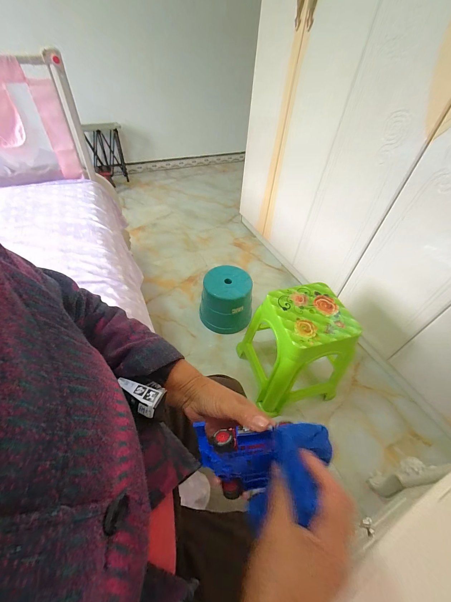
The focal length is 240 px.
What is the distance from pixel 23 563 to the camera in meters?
0.120

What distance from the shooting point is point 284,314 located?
845 millimetres

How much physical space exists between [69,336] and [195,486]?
0.486 metres

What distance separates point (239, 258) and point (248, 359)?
0.762 m

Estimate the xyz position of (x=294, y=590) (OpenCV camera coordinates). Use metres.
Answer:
(0.050, 0.208, 0.173)

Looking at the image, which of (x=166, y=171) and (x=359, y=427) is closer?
(x=359, y=427)

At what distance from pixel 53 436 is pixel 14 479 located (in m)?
0.029

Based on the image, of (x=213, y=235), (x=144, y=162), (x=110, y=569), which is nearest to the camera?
(x=110, y=569)

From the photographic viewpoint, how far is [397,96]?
117.3 cm

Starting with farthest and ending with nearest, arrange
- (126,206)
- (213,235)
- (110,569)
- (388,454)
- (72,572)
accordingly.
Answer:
(126,206)
(213,235)
(388,454)
(110,569)
(72,572)

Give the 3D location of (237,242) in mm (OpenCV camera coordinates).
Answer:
(91, -428, 1773)

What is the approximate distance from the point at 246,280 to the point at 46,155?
1.066m

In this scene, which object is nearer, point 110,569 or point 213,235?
point 110,569

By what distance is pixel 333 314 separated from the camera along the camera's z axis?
0.853m

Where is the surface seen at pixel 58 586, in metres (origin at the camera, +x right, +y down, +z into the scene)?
(-0.090, 0.152, 0.129)

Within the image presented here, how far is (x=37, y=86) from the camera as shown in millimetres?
929

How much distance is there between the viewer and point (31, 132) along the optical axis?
101.5cm

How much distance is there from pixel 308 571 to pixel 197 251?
1.674 meters

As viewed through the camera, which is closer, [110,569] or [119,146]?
[110,569]

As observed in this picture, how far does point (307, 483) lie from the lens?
22.5cm

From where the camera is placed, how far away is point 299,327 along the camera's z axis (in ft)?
2.646

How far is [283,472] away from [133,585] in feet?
0.476

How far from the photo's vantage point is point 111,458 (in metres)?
0.194
